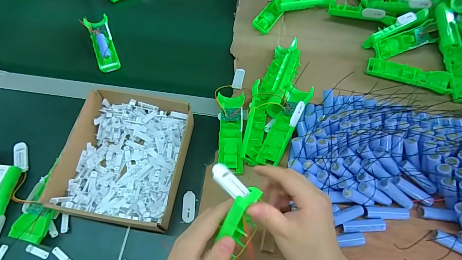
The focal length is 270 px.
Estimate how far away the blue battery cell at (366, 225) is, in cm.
43.2
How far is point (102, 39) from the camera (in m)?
0.602
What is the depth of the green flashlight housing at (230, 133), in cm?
50.6
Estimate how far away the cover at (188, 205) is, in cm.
45.9
